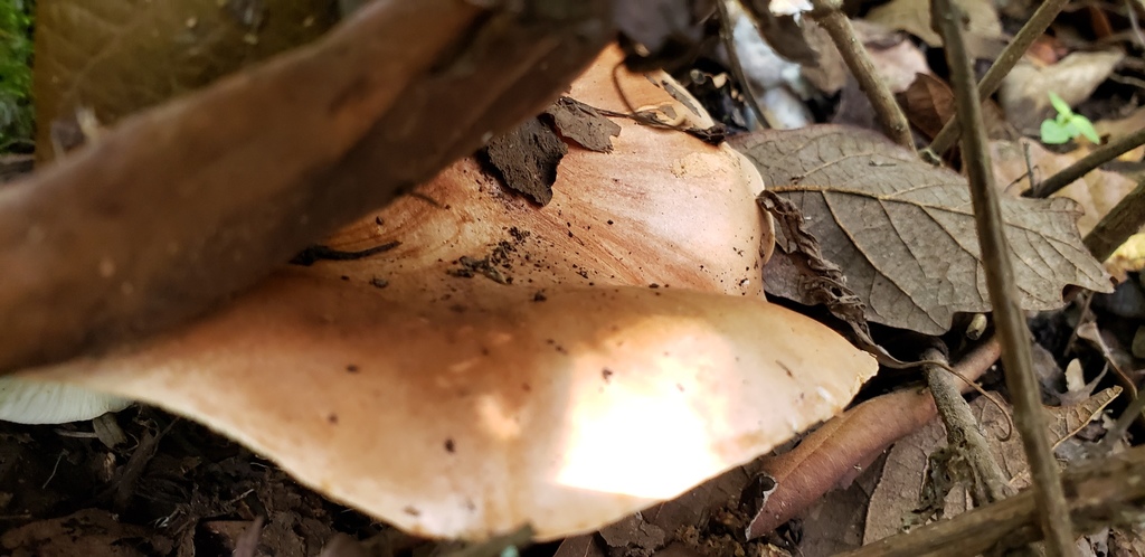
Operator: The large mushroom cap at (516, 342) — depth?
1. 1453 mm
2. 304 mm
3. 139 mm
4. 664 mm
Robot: 3. 139 mm
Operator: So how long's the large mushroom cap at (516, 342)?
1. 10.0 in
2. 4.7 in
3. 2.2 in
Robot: 2. 4.7 in
